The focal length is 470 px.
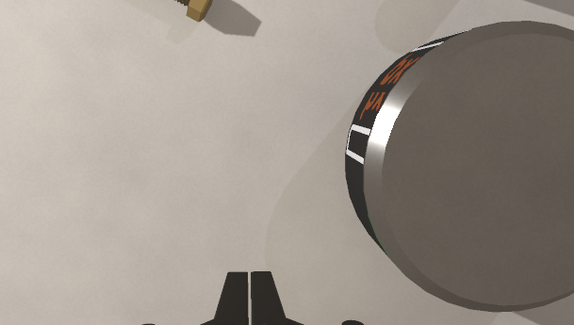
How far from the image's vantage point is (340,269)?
0.570 feet

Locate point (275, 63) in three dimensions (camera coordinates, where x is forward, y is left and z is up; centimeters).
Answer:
(16.1, 0.4, 3.4)

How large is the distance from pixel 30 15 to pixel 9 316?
10.8 centimetres

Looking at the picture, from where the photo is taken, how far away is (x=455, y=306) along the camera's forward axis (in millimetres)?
179

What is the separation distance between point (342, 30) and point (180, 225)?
0.09 meters

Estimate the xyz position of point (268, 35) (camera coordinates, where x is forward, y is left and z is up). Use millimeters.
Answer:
(159, 7, 43)

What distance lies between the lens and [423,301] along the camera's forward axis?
0.584 ft

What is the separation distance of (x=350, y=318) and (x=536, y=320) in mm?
69

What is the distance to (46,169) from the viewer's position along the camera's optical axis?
6.29 inches

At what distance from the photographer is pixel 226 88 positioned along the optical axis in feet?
0.53

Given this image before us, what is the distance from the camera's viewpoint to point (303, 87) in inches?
6.42

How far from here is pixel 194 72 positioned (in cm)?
15.9

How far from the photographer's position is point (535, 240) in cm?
14.0

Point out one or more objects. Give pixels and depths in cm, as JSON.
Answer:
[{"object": "can", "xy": [502, 164], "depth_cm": 13.6}]
